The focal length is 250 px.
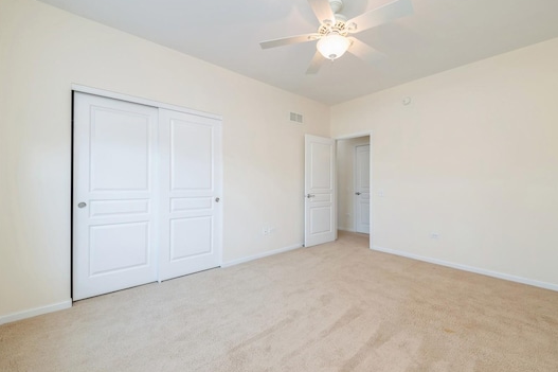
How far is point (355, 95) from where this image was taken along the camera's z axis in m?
4.43

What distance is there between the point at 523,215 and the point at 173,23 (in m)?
4.48

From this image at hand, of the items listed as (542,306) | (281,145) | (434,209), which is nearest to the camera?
(542,306)

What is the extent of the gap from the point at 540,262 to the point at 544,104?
1.81 metres

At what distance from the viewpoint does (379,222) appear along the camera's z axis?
418 centimetres

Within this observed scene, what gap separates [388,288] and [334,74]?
2.97 meters

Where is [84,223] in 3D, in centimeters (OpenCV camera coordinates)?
(-194, 37, 267)

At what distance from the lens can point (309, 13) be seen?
2261mm

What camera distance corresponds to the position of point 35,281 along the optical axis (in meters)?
2.42

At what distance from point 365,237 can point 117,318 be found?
4.51 m

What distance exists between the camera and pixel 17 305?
7.72 feet

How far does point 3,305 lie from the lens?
90.6 inches

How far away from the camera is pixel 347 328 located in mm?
1982

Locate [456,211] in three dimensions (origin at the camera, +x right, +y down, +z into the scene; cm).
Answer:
(253, 36, 327)

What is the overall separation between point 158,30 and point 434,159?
12.8ft

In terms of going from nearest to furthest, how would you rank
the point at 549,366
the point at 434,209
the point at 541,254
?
the point at 549,366, the point at 541,254, the point at 434,209

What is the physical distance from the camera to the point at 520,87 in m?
2.70

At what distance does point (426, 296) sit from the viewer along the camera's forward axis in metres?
2.48

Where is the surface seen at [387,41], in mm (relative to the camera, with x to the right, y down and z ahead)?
(1241, -1632, 2681)

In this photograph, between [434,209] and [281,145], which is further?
[281,145]

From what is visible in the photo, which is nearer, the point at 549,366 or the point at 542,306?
the point at 549,366

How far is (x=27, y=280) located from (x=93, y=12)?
100 inches

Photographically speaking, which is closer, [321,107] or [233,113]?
[233,113]
